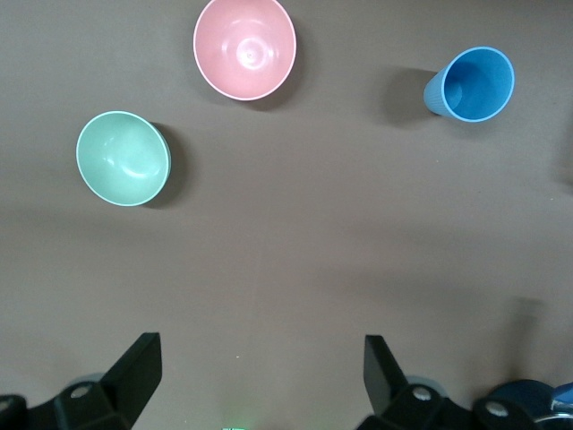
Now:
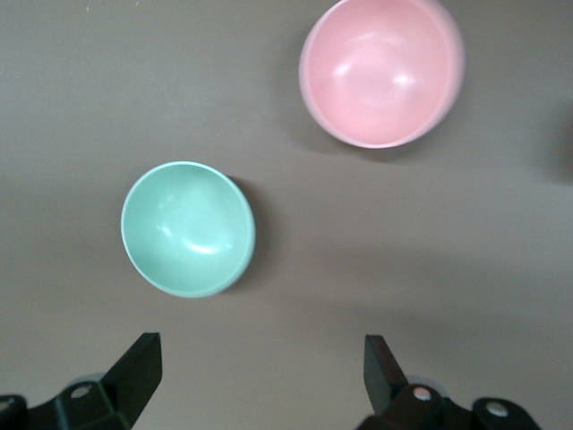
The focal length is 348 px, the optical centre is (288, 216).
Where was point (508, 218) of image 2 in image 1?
[347, 150]
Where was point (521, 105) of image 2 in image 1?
[353, 70]
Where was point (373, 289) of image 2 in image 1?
[260, 202]
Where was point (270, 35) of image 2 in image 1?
[177, 16]
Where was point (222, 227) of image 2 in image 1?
[152, 159]
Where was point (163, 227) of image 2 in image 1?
[108, 160]
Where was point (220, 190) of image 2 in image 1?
[147, 132]
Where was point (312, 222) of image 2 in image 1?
[215, 155]
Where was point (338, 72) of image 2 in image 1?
[224, 46]
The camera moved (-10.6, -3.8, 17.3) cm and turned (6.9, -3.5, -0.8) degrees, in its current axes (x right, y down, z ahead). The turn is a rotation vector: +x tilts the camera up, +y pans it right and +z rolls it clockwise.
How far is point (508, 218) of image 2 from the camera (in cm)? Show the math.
Same point in image 1: (347, 150)
Lens distortion: small
With the camera's turn undone = (347, 150) rotated by (-6.9, 3.5, 0.8) degrees = (369, 193)
Parallax in x = 369 − 508 = -139 px
Pixels from centre = 369 − 288 = 81 px
Depth = (focal length × move right − pixels from centre × move ahead) / parallax = (348 × (-10.6) − 81 × 17.3) / (-139) = (-3688.8 − 1401.3) / (-139) = -5090.1 / (-139) = 36.6 cm
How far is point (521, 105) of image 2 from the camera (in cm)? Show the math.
Same point in image 1: (353, 70)
Lens distortion: small
With the camera's turn undone = (353, 70) rotated by (-6.9, 3.5, 0.8) degrees = (374, 117)
Parallax in x = 374 − 521 = -147 px
Pixels from centre = 374 − 288 = 86 px
Depth = (focal length × move right − pixels from centre × move ahead) / parallax = (348 × (-10.6) − 86 × 17.3) / (-147) = (-3688.8 − 1487.8) / (-147) = -5176.6 / (-147) = 35.2 cm
